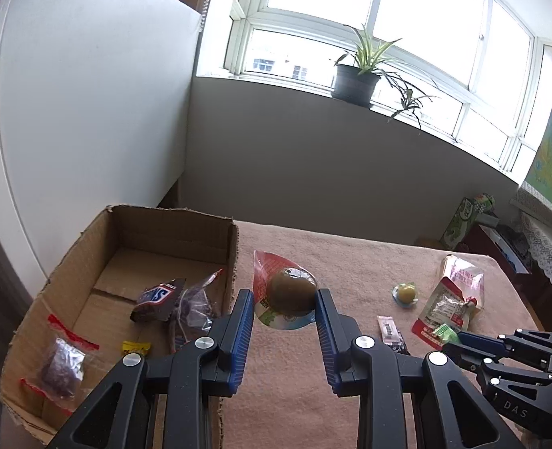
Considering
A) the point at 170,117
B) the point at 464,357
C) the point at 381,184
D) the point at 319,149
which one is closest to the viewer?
the point at 464,357

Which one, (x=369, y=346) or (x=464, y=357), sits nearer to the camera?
(x=369, y=346)

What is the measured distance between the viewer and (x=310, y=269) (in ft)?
1.044

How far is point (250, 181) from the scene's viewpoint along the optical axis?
80.8cm

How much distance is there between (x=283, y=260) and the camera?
14.0cm

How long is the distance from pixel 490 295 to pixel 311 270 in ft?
1.244

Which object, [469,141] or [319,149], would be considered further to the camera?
[469,141]

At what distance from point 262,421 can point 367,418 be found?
6.16 inches

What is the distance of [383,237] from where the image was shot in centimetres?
94.5

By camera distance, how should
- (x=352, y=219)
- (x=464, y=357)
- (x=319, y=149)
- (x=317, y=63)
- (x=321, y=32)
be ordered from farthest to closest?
1. (x=317, y=63)
2. (x=321, y=32)
3. (x=352, y=219)
4. (x=319, y=149)
5. (x=464, y=357)

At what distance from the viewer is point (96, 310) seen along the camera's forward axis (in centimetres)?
19.4

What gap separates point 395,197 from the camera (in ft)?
2.758

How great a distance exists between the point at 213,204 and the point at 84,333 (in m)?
0.708

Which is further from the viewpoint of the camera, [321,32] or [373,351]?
[321,32]

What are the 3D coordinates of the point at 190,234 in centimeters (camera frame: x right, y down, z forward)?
(-9.9, 1.1, 27.4)

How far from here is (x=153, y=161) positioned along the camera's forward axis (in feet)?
1.700

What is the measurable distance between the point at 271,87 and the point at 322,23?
0.889m

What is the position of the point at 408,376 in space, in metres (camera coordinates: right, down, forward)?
(0.042, 0.048, 0.059)

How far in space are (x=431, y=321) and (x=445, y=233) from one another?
88.3 cm

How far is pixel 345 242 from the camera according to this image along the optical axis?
383 mm

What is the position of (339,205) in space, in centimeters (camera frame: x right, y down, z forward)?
(22.7, -7.0, 85.9)

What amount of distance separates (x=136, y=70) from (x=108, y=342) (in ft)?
1.391

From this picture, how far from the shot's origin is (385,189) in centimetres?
82.3
